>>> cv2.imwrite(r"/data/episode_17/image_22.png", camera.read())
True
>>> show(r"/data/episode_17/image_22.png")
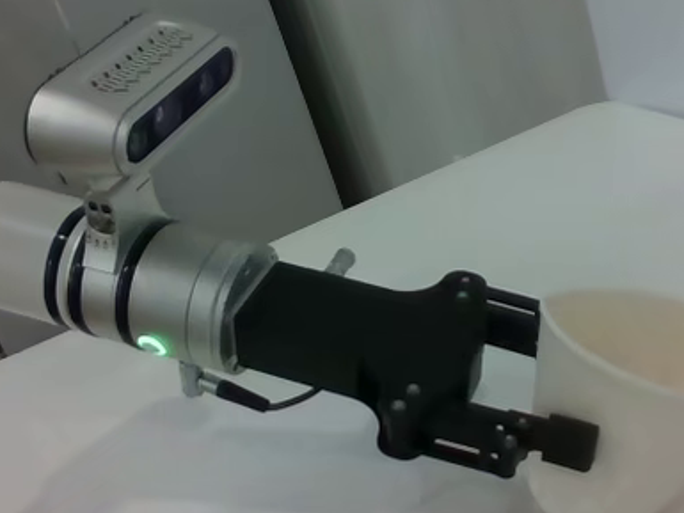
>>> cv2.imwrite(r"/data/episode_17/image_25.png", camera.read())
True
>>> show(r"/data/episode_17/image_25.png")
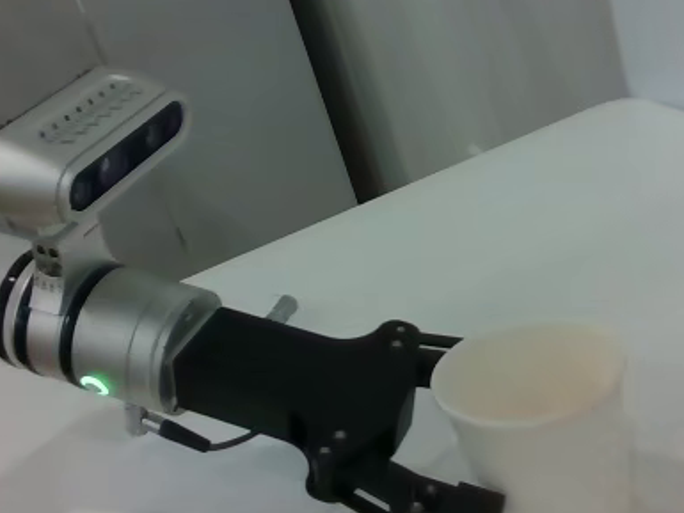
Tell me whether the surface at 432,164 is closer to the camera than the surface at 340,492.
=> Nope
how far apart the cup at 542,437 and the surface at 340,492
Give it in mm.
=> 79 mm
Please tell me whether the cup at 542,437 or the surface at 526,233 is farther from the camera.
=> The surface at 526,233
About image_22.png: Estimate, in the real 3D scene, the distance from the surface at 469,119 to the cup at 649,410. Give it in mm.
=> 1333 mm
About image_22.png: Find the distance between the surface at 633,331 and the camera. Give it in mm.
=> 431 mm
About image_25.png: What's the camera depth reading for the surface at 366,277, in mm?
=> 711 mm
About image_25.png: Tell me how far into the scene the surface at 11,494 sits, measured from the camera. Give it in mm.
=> 592 mm
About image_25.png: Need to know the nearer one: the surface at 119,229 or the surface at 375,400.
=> The surface at 375,400
